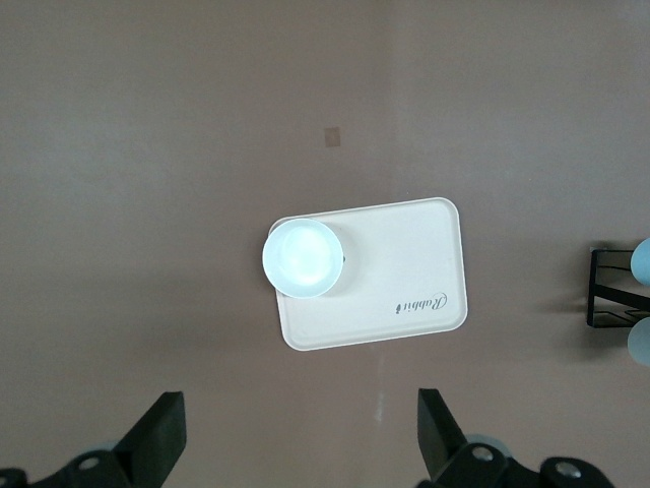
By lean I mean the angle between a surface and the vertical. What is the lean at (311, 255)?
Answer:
~85 degrees
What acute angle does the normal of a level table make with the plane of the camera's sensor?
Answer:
~85 degrees
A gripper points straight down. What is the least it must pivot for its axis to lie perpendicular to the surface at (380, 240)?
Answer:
~0 degrees
